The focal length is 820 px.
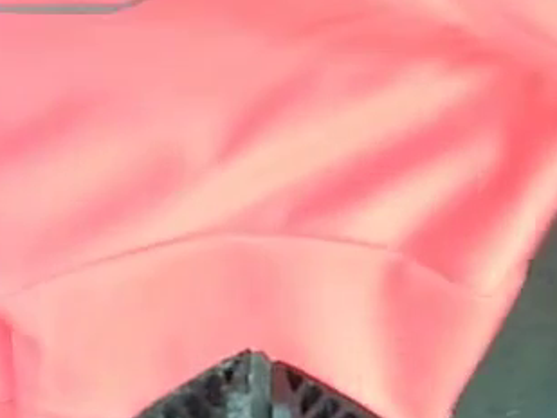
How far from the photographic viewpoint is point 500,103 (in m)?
0.21

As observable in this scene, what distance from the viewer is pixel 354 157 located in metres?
0.21

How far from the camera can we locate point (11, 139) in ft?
0.70

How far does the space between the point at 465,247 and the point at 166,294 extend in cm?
8.0

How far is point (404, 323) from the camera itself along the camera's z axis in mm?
217

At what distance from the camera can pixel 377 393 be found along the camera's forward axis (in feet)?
0.72

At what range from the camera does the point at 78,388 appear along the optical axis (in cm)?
21.8

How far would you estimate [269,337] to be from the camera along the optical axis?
0.22 m

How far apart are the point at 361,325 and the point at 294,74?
2.66 inches

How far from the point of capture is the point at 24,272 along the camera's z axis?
21.6 cm

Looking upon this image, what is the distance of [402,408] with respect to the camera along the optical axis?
0.22 metres

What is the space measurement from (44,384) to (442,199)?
11.7cm

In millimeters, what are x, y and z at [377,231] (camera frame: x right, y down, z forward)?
(26, 6, 213)

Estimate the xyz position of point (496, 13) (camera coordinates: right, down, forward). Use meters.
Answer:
(0.054, -0.049, 0.206)

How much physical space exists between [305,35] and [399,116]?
1.24 inches

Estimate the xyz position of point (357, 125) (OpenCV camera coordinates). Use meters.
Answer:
(0.020, -0.021, 0.211)

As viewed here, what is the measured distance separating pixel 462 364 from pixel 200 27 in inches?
4.60
